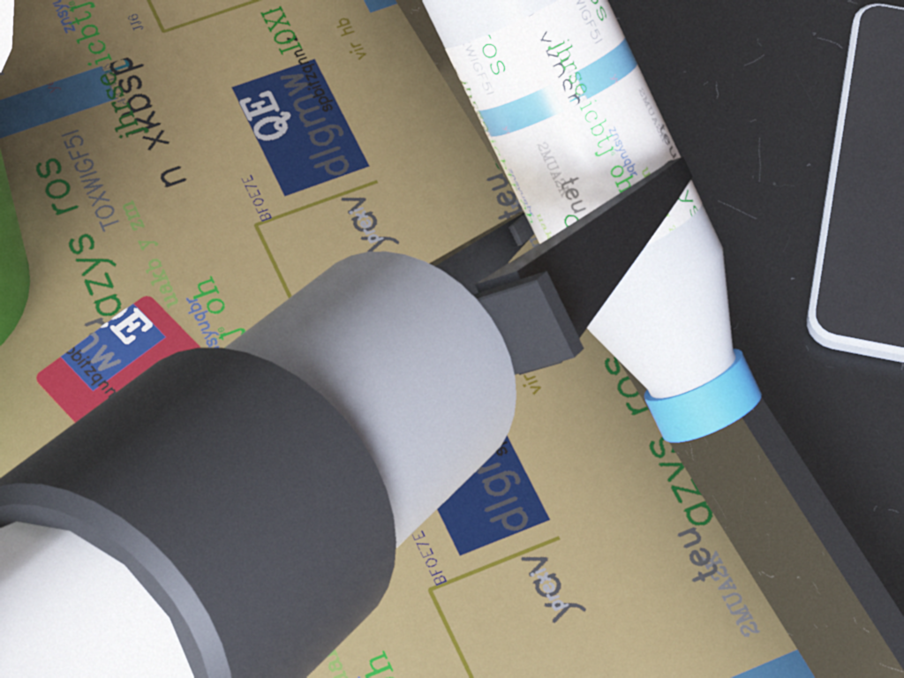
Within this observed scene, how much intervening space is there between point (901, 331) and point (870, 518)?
0.246 feet

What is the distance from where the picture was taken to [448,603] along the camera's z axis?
2.729 ft

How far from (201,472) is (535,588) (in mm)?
383

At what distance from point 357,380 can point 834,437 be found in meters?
0.388

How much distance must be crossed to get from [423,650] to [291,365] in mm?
330

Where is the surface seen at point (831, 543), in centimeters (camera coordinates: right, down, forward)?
(12.2, 6.6, 76.5)

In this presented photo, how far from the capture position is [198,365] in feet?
1.630

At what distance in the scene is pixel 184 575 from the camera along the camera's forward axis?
449 millimetres

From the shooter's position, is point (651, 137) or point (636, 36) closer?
point (651, 137)

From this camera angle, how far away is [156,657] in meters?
0.447

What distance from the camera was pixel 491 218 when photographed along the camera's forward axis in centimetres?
91.1

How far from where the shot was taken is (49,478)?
0.458 meters

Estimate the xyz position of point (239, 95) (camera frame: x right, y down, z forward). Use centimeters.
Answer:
(-8.4, -9.6, 93.6)

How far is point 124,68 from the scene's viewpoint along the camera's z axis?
3.086ft

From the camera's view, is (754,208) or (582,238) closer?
(582,238)

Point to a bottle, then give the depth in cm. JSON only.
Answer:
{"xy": [582, 156], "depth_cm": 62.7}

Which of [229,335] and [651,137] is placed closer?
[651,137]

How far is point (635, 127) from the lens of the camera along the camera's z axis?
2.070ft
